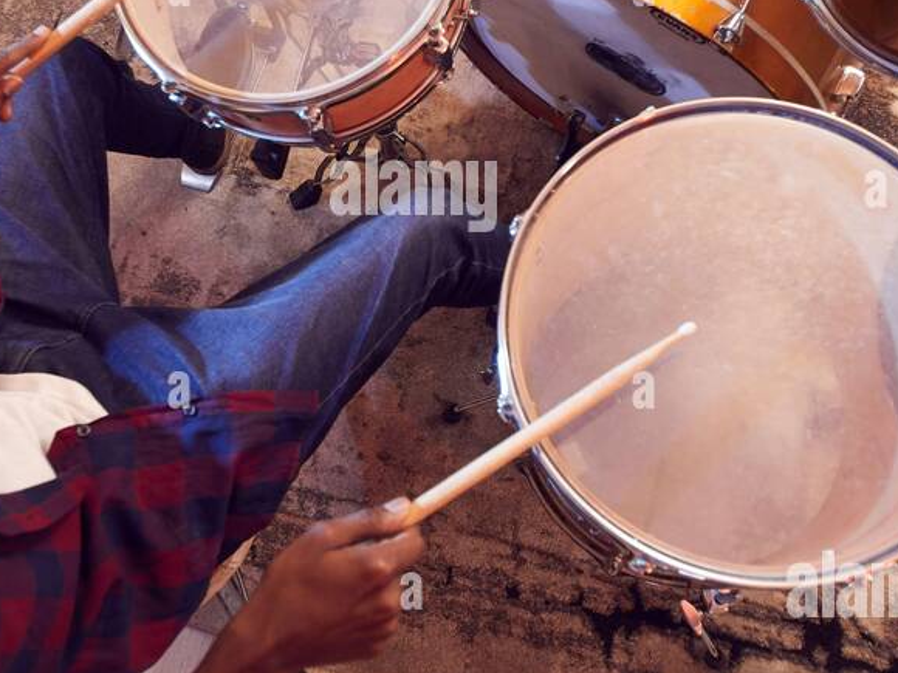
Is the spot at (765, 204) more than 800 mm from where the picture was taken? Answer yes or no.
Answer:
Yes.
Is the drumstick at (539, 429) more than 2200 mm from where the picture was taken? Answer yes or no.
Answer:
No.
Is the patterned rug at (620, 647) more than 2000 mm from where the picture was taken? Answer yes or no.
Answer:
No.
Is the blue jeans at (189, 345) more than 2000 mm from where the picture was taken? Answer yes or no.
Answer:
No.
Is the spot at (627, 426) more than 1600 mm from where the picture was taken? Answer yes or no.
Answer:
No.
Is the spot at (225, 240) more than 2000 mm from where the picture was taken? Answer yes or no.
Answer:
No.
